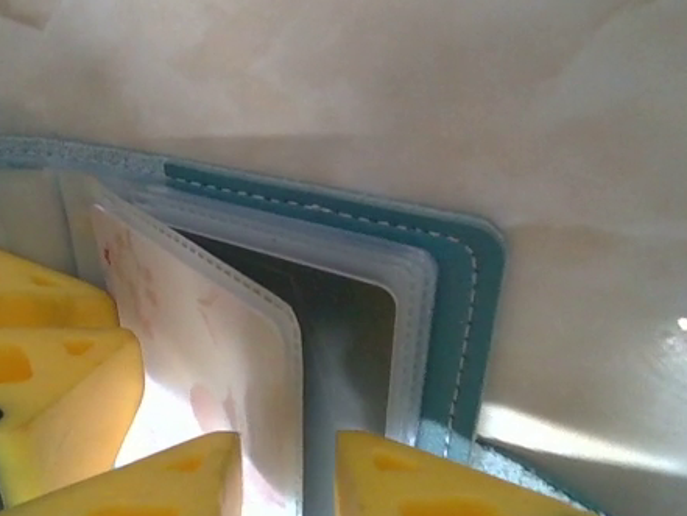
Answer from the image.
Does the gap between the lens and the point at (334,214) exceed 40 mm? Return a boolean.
True
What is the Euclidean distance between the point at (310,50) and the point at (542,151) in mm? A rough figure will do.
35
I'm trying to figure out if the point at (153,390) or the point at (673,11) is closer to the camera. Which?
point at (673,11)
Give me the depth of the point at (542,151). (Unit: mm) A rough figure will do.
82
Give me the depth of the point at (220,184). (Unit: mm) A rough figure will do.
102
